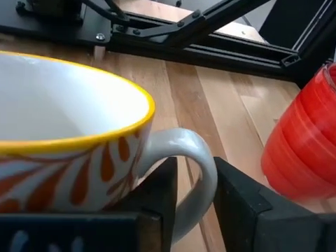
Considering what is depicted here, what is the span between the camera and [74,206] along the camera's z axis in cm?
6.2

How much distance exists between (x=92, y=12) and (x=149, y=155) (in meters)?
0.258

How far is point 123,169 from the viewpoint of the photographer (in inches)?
2.76

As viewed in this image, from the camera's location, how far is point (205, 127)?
241 millimetres

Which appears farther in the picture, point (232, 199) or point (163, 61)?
point (163, 61)

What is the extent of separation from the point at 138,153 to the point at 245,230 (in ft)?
0.132

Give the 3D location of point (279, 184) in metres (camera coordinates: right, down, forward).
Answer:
(0.101, 0.053, 0.200)

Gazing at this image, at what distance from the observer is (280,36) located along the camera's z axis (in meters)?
2.499

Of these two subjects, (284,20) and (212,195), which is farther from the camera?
(284,20)

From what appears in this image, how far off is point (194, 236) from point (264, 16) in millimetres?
3451

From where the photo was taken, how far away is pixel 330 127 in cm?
14.5

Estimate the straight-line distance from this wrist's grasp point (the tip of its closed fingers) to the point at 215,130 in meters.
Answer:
0.138

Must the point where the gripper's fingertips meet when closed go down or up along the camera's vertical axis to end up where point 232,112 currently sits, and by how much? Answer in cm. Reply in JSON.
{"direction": "up", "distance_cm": 3.6}

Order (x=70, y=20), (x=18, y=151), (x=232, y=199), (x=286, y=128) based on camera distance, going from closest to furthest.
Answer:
(x=18, y=151)
(x=232, y=199)
(x=286, y=128)
(x=70, y=20)

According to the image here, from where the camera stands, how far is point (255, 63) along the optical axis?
1.077 ft

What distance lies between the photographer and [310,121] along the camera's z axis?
15.7 cm

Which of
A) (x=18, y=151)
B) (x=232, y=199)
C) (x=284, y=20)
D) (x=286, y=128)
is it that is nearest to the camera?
(x=18, y=151)

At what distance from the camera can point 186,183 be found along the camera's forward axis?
0.189m

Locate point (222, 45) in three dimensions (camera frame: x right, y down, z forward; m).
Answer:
(0.085, -0.125, 0.352)

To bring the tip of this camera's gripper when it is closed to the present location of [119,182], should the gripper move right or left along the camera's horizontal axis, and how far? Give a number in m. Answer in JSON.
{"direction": "left", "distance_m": 0.029}

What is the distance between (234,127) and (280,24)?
2.751 m

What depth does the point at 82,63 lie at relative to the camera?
0.253 metres

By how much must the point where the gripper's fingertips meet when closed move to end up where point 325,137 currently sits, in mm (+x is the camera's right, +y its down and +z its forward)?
(93, -12, 40)

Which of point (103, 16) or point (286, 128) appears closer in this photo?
point (286, 128)

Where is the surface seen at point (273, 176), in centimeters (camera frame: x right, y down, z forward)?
(9.7, 4.6, 20.3)

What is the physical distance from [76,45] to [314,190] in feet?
0.924
